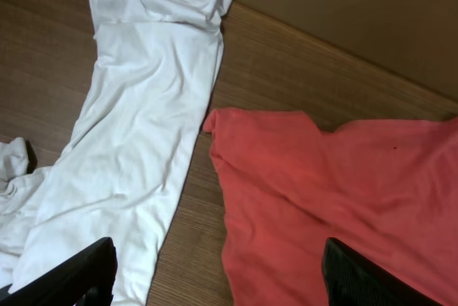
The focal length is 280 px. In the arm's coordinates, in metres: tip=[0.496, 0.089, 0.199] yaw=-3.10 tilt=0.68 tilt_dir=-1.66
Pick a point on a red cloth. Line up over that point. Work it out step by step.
Red cloth: pixel (380, 184)
Where the gripper would land: (199, 226)
Gap right in the image ~ 0.215 m
Gap up in the image ~ 0.050 m
Image right, in the arm's axes = (cos(yaw), sin(yaw)) = (cos(-3.10), sin(-3.10)) = (-0.999, -0.042)
Image up, in the arm's axes = (-sin(yaw), cos(yaw)) = (0.042, -0.999)
Move = gap right * image right + gap up * image up = 0.215 * (-0.999, -0.042) + 0.050 * (0.042, -0.999) = (-0.213, -0.059) m
Goal = tip + move = (0.496, 0.089) + (-0.213, -0.059) = (0.283, 0.030) m
Length of the move = sqrt((-0.213)**2 + (-0.059)**2) = 0.221 m
Lined up before moving (within 0.02 m)? 0.221 >= 0.02, so no
